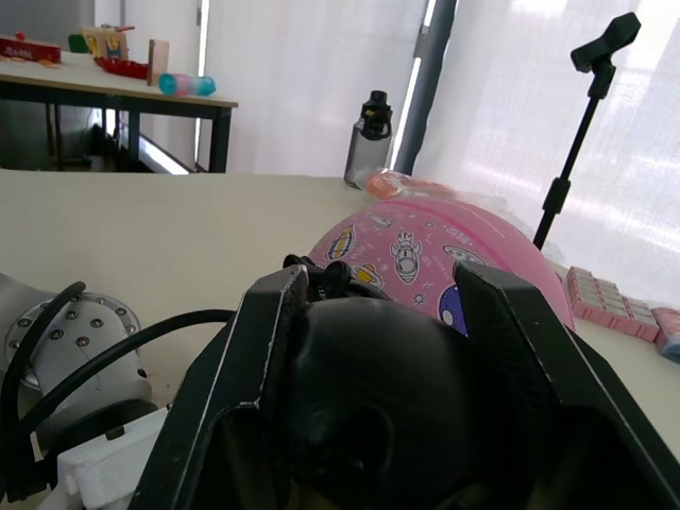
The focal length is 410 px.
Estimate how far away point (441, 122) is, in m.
1.054
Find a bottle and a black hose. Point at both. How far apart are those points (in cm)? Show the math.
Bottle: pixel (372, 132), depth ≈ 89.4 cm
Black hose: pixel (22, 356), depth ≈ 18.7 cm
Gap in the image plane ≈ 38.0 cm
Depth gap = 89.4 - 18.7 = 70.7 cm
Total distance = √(gap in the image plane² + depth gap²) = √(38.0² + 70.7²) = 80.3 cm
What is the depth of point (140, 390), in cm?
20.4
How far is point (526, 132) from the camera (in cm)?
88.4
